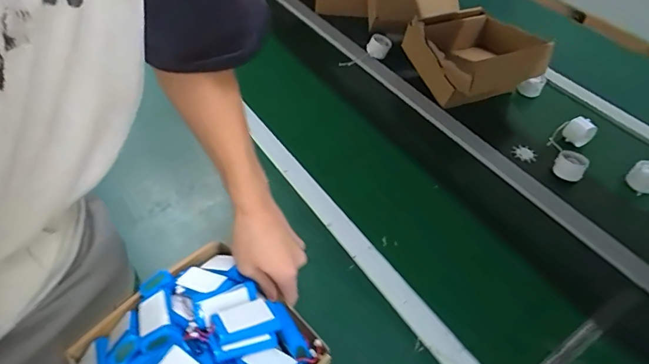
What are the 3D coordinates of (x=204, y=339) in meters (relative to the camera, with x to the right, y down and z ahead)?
(-0.123, 0.161, 0.452)

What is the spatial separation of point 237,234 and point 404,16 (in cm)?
75.4

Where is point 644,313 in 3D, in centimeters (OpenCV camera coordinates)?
(49.1, 20.2, 67.8)

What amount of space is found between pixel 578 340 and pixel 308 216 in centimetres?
42.6

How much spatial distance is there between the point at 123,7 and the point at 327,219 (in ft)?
1.572

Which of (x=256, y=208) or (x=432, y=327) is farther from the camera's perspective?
(x=432, y=327)

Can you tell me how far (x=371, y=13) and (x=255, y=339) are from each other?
886 mm

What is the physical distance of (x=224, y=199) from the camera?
737 millimetres

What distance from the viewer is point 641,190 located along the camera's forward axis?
0.791 metres

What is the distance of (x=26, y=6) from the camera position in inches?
8.99

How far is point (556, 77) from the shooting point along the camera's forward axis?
101.4 cm

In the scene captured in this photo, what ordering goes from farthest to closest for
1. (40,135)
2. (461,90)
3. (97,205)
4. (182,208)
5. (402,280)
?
1. (461,90)
2. (182,208)
3. (402,280)
4. (97,205)
5. (40,135)

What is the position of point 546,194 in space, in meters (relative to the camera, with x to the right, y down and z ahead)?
(0.390, 0.022, 0.776)

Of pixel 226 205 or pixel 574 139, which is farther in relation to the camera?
pixel 574 139

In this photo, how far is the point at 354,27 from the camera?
112.1 centimetres

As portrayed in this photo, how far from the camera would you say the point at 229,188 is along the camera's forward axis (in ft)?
1.560

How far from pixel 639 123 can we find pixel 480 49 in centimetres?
36.0

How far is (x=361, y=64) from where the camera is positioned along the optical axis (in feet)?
3.355

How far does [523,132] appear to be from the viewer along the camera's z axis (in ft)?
3.014

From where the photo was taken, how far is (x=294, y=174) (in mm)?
788

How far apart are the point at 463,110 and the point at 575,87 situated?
0.808ft

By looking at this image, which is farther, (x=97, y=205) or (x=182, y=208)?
(x=182, y=208)

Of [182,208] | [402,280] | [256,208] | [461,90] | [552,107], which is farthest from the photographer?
[552,107]
